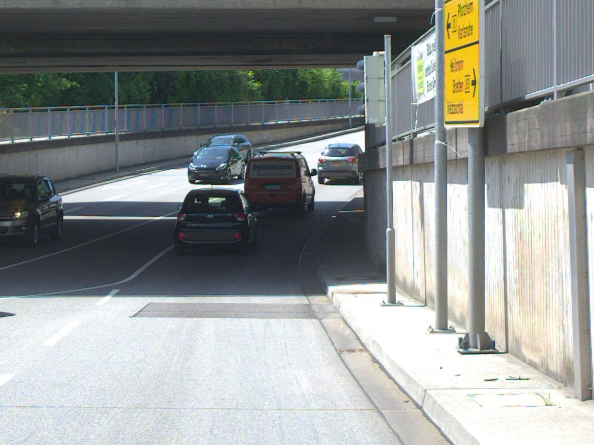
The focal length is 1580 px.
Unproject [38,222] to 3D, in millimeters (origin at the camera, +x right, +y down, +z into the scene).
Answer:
(-6084, 0, 36982)

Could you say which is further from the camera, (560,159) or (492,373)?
(492,373)

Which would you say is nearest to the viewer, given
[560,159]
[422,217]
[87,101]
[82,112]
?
[560,159]

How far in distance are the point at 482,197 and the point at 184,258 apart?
17.9m

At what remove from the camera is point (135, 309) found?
22.2 metres

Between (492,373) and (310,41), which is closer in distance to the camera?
(492,373)

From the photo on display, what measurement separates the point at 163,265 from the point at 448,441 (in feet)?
70.0

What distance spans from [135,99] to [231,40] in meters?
40.4

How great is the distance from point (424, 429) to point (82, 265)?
67.6 feet

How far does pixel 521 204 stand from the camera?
14393 millimetres

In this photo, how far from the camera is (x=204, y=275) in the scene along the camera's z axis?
29.2m

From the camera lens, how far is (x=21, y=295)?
24329 millimetres

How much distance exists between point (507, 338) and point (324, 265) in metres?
16.5

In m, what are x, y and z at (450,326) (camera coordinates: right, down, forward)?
(1.63, 1.10, 16.84)

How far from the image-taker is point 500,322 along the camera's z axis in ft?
50.9

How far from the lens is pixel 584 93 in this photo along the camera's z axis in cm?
1196

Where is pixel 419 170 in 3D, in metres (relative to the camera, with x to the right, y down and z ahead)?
(1.73, -0.73, 22.39)

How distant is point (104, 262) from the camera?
32.5 meters

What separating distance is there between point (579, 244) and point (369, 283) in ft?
45.5

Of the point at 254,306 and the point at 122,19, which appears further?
the point at 122,19

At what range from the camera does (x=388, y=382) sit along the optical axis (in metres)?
14.0

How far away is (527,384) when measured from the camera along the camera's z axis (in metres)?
12.6

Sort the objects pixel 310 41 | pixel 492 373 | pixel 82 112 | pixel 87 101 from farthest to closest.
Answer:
pixel 87 101 → pixel 82 112 → pixel 310 41 → pixel 492 373
